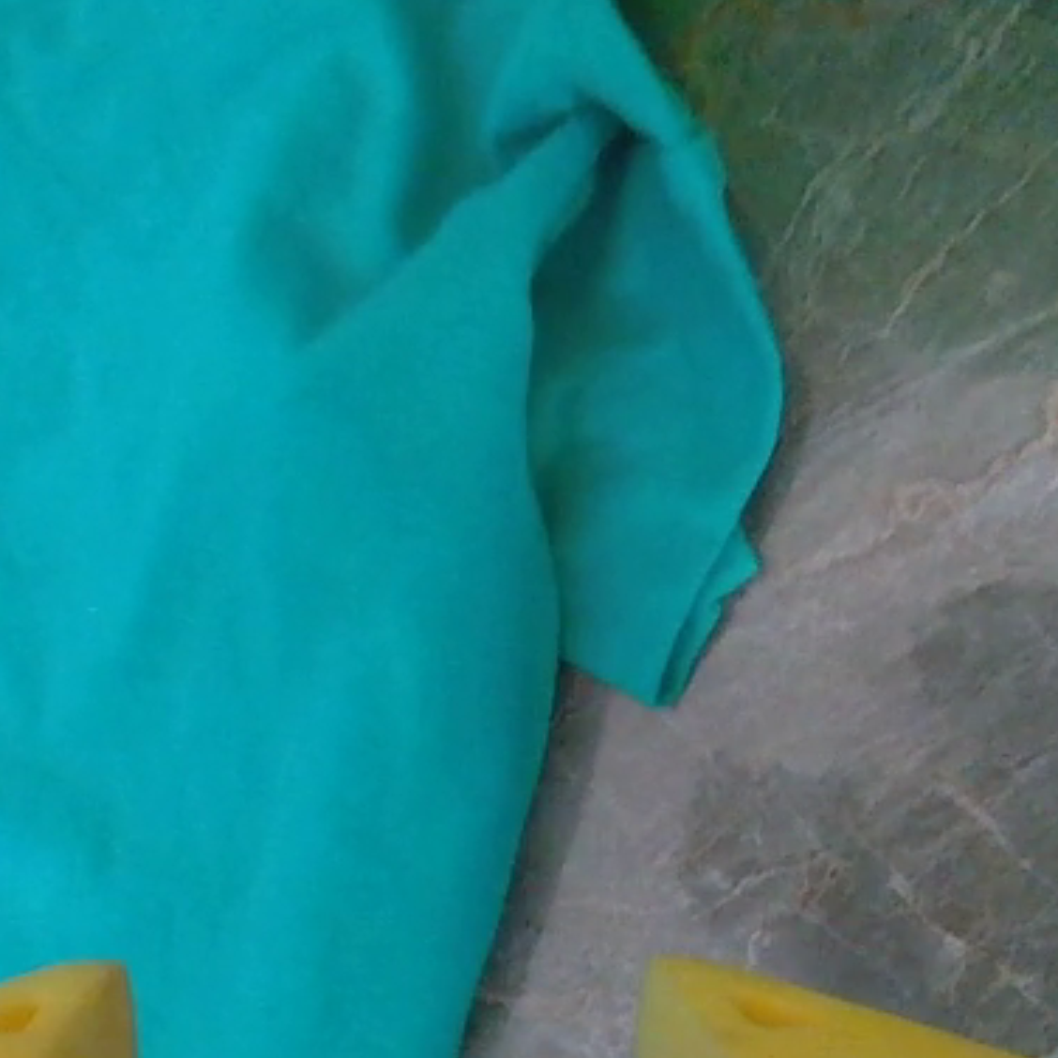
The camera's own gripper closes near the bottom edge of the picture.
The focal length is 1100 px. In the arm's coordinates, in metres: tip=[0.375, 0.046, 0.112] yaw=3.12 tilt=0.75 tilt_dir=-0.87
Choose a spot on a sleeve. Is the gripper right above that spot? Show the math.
Sleeve: pixel (679, 409)
Going straight down, the gripper lands at: (696, 863)
Gap right in the picture ≈ -0.001 m
Gap up in the picture ≈ 0.072 m
Picture right, in the arm's axes = (cos(yaw), sin(yaw)) = (cos(3.12), sin(3.12)) = (-1.000, 0.022)
Picture up, in the arm's axes = (-sin(yaw), cos(yaw)) = (-0.022, -1.000)
Move = gap right × picture right + gap up × picture up = -0.001 × (-1.000, 0.022) + 0.072 × (-0.022, -1.000) = (-0.001, -0.072) m
New position = tip + move = (0.375, 0.046) + (-0.001, -0.072) = (0.374, -0.026) m
Distance to move = √((-0.001)² + (-0.072)²) = 0.072 m
Lined up (within 0.02 m)? 0.072 ≥ 0.02, so no
